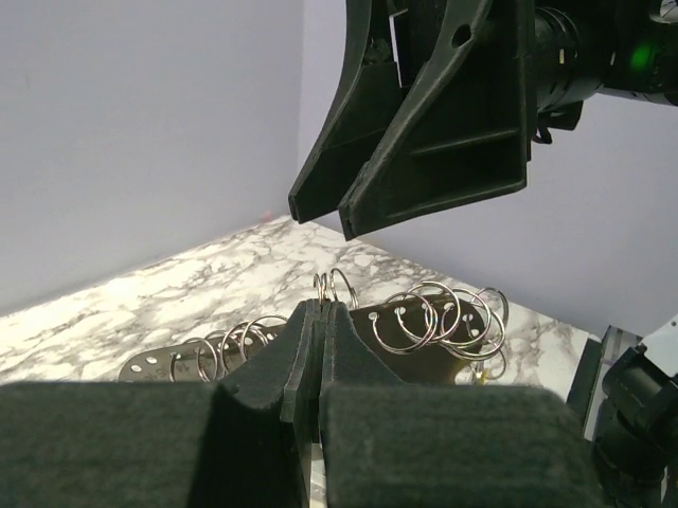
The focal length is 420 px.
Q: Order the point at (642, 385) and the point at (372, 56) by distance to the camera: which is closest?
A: The point at (372, 56)
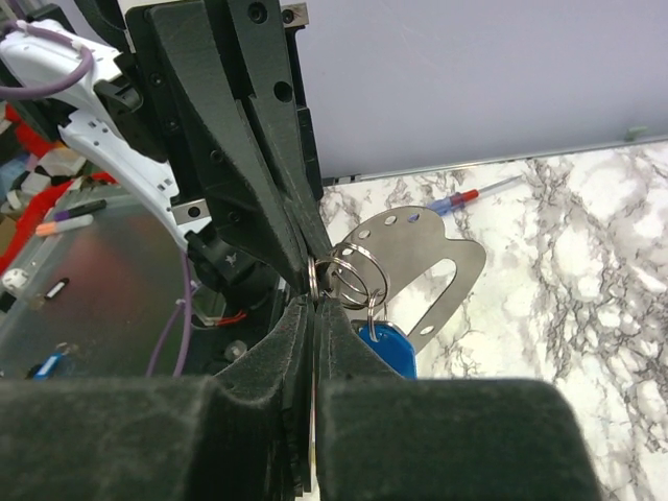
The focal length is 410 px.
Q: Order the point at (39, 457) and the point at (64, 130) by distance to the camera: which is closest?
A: The point at (39, 457)
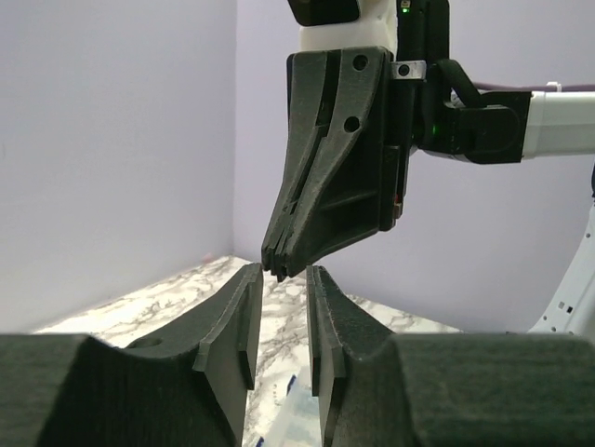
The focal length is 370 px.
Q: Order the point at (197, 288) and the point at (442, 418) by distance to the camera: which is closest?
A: The point at (442, 418)
